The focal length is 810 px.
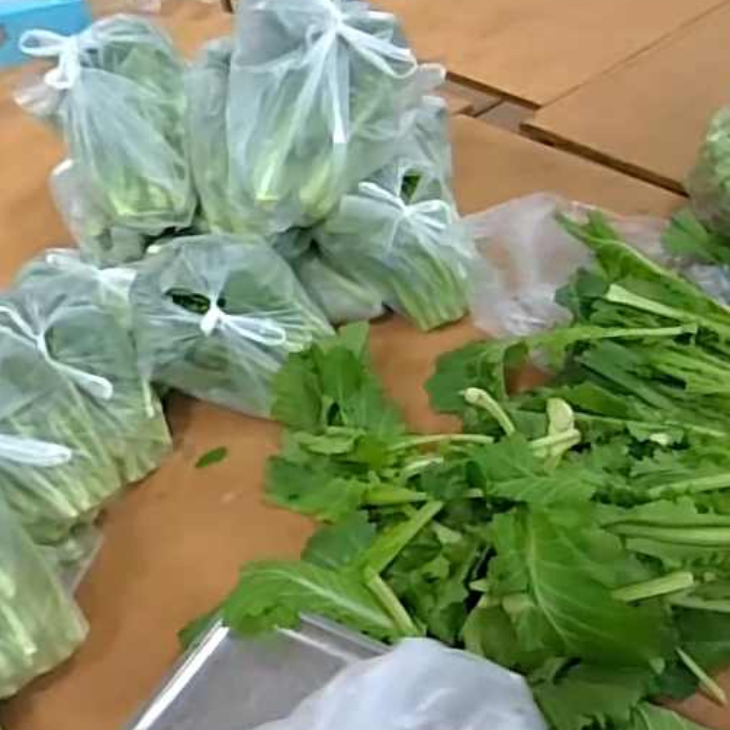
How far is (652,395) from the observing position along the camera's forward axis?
897mm

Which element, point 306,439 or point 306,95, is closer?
point 306,439

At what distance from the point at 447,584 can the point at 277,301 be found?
1.348ft

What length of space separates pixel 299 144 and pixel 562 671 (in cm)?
68.9

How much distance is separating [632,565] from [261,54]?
771 millimetres

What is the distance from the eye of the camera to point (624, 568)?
701 mm

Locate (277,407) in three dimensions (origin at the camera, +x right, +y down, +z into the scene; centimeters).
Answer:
(-9.7, 5.4, 100.2)

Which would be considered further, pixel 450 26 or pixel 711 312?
pixel 450 26

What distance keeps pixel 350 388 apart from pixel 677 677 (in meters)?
0.48

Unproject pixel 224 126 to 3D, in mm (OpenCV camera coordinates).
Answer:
(-159, -280, 1056)

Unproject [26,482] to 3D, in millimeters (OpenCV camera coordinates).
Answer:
(-324, 120, 855)

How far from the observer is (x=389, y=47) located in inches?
42.53

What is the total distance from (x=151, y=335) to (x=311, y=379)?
0.599 feet

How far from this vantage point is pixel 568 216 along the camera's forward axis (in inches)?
45.99

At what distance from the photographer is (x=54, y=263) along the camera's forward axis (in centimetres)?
112.2

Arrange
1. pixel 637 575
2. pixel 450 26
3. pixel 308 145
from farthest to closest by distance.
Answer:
pixel 450 26
pixel 308 145
pixel 637 575

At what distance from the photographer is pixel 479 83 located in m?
1.62

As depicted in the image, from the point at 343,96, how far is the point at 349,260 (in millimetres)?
199

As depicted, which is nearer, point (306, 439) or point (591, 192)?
point (306, 439)

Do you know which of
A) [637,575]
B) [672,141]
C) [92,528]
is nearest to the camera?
[637,575]

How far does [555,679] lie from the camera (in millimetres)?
678

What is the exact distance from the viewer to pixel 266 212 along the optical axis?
104.9cm

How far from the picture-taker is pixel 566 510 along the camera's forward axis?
671 millimetres
